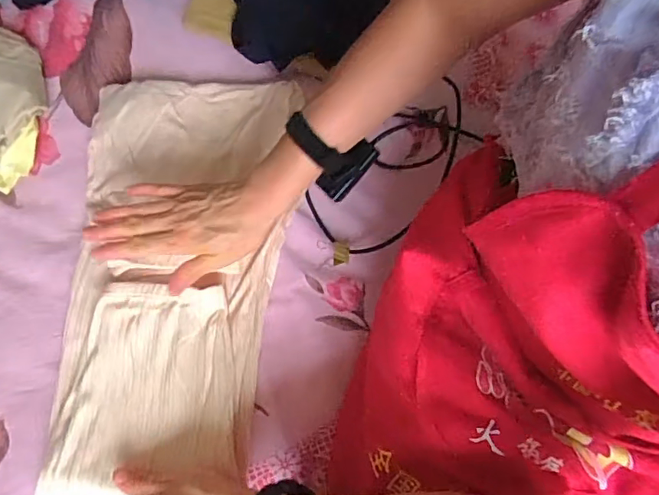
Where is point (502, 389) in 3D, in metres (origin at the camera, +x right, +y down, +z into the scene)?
(0.133, 0.110, 0.398)

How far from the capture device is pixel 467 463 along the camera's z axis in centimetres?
38.5

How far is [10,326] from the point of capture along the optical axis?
1.861 feet

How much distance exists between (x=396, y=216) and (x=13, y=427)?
0.47 metres

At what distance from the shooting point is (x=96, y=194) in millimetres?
589

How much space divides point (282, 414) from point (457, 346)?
0.695 ft

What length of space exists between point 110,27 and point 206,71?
165mm

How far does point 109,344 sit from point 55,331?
7.8cm

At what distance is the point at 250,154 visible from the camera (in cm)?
63.3

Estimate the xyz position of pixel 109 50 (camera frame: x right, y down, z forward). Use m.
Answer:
(-0.303, -0.271, 0.699)

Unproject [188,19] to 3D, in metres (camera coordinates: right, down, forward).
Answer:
(-0.183, -0.295, 0.661)

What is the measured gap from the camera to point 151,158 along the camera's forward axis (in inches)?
24.15

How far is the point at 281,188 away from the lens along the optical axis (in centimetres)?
49.5

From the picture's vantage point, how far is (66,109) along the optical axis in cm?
65.7

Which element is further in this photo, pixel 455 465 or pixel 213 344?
pixel 213 344

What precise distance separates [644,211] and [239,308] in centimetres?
42.3

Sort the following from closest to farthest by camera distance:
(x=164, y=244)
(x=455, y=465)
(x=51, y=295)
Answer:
(x=455, y=465) → (x=164, y=244) → (x=51, y=295)

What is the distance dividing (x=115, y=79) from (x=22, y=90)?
0.382 feet

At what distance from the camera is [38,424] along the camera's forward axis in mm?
525

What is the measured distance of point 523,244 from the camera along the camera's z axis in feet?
0.91

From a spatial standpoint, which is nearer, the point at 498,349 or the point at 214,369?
the point at 498,349

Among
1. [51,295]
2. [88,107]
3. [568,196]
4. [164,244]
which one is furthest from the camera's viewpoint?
[88,107]

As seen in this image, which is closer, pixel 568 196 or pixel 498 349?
pixel 568 196
